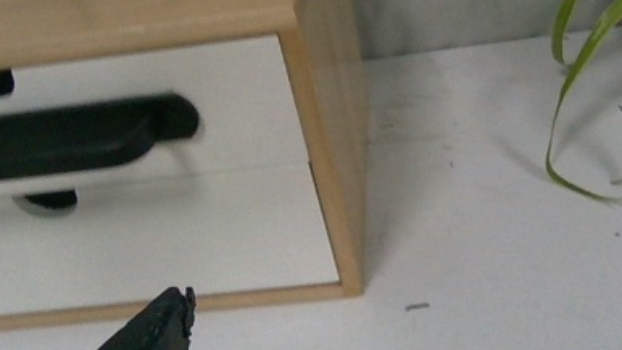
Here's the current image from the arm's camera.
What distance separates the handle at column 20, row 144 from the camera, in millimetres? Tell me briefly.

About 326 mm.

The handle at column 20, row 144, left of the hand or right of it? Tell me briefly.

My answer: left.

